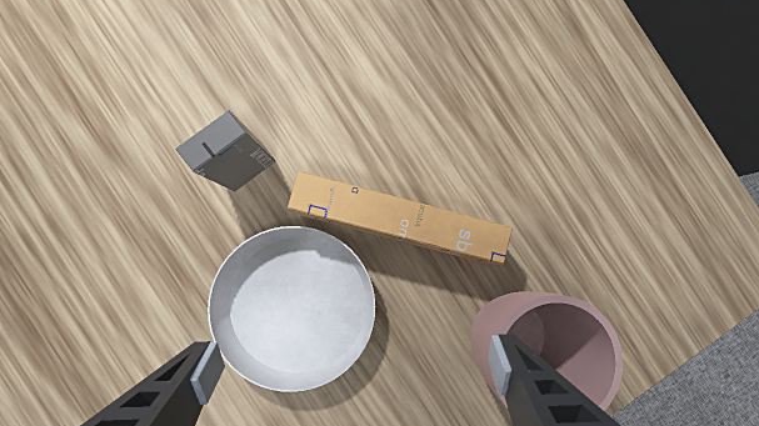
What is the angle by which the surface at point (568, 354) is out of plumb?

Around 7 degrees.

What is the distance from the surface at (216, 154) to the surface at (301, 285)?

Around 100 mm.

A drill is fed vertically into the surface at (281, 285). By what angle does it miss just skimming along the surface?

Around 90 degrees.

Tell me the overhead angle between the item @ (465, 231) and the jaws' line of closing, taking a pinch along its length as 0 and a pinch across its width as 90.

Around 15 degrees.

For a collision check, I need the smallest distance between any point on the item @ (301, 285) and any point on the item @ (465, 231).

Around 7 mm.

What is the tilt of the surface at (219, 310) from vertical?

Around 18 degrees.

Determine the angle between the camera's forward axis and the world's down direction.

Around 7 degrees.

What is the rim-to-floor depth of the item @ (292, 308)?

Around 18 mm.

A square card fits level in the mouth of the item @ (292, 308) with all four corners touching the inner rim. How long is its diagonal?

Around 103 mm.

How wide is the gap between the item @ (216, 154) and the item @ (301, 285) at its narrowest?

Around 37 mm.

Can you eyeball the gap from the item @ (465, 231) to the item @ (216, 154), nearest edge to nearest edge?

Around 27 mm.

